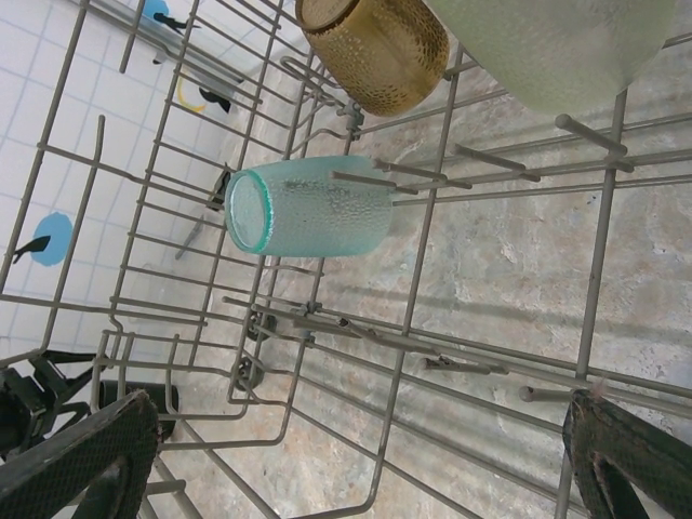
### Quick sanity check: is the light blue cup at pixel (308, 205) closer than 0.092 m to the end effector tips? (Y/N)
N

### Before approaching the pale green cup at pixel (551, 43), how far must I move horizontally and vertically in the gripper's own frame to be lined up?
right by 0.078 m and up by 0.077 m

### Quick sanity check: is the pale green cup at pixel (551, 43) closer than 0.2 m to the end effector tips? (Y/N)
Y

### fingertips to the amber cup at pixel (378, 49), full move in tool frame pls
right by 0.012 m, up by 0.076 m and forward by 0.195 m

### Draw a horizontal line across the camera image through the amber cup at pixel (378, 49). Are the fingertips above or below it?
below

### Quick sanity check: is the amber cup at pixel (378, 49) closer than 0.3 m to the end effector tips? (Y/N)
Y

